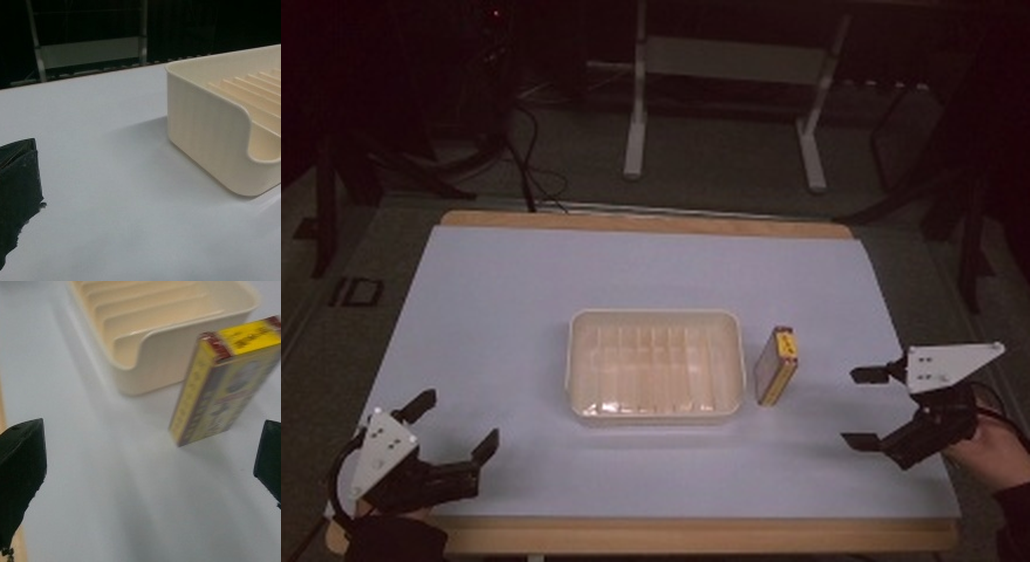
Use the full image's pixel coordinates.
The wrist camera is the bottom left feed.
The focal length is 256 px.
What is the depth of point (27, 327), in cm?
34.5
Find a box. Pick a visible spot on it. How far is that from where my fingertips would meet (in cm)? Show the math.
Where the fingertips would meet: pixel (144, 436), depth ≈ 11.2 cm
Box: pixel (229, 378), depth ≈ 17.0 cm
Ahead = object depth − fingertip depth = 17.0 − 11.2 = 5.8 cm
Right of the fingertips ≈ 6.1 cm
Down from the fingertips ≈ -3.5 cm
Distance = √(ahead² + right² + down²) = √(5.8² + 6.1² + (-3.5)²) = 9.1 cm
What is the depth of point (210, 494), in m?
0.227
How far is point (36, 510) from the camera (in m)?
0.219
